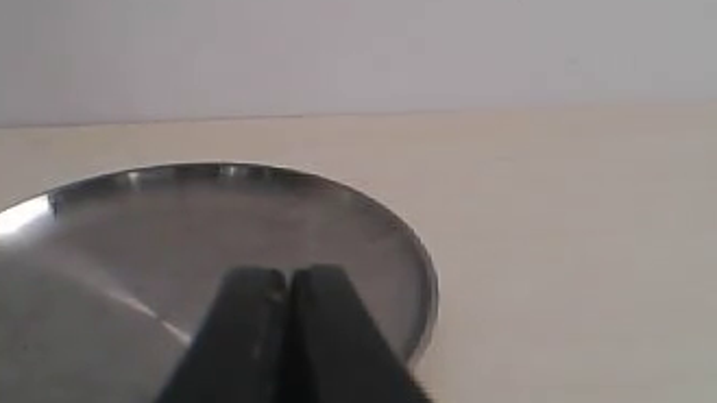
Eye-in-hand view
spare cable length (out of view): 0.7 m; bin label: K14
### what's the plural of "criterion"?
The plural of "criterion" is "criteria".

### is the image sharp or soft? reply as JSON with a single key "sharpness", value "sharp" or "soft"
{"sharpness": "soft"}

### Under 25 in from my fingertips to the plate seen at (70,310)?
yep

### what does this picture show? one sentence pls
It shows a round silver metal plate on a light tabletop, with dark gripper fingers in the foreground.

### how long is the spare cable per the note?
The spare cable is 0.7 m long.

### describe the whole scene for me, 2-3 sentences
A round, shiny metal plate with a raised rim sits on a pale, light-coloured surface, partly cut off at the left of the frame. Dark gripper fingers come up from the bottom edge in front of it. Behind the surface is a plain, light greyish wall.

